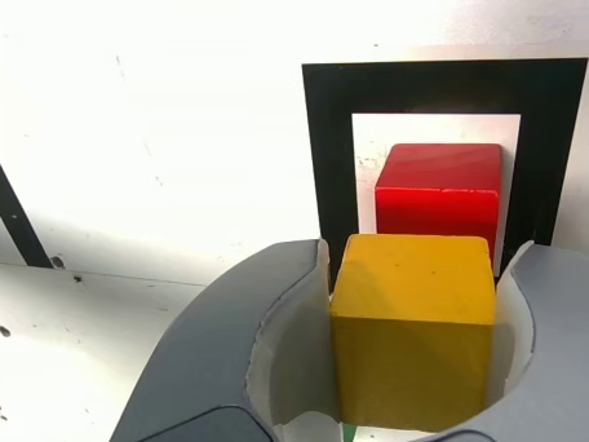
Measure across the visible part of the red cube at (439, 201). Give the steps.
Real size ≈ 3.9 cm
Opposite edges: (374, 198), (499, 205)
Apparent size = sqrt((499 - 374)^2 + (205 - 198)^2) = 125 px
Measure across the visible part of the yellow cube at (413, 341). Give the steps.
Real size ≈ 5.3 cm
Opposite edges: (413, 234), (413, 429)
Apparent size = 429 - 234 = 195 px
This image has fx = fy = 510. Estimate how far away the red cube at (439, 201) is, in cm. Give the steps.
Distance = focal length * real size / apparent size = 510 * 3.9 / 125 = 15.9 cm
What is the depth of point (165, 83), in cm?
20.5
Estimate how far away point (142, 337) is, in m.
0.312
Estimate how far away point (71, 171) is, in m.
0.246
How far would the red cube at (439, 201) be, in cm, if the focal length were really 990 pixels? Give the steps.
Distance = focal length * real size / apparent size = 990 * 3.9 / 125 = 30.9 cm
